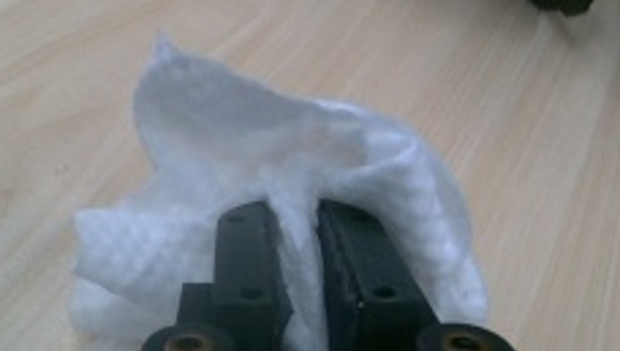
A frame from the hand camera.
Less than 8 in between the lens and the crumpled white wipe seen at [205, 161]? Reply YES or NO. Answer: YES
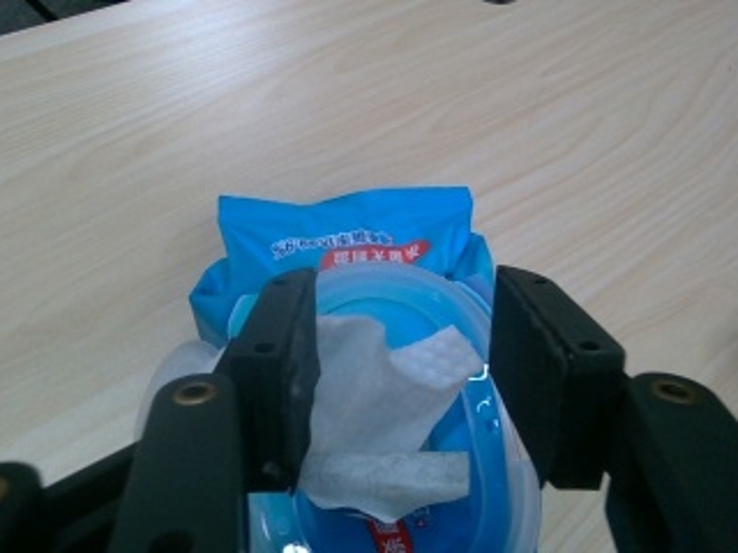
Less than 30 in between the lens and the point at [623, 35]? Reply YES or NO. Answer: YES
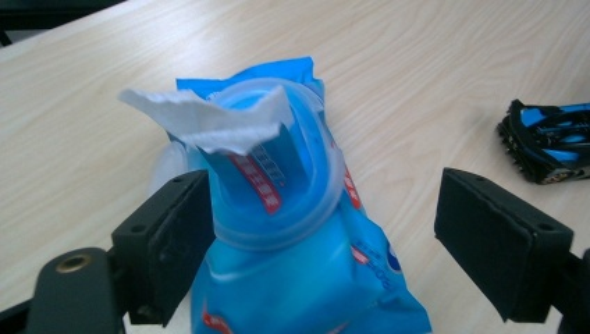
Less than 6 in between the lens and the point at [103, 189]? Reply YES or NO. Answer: NO
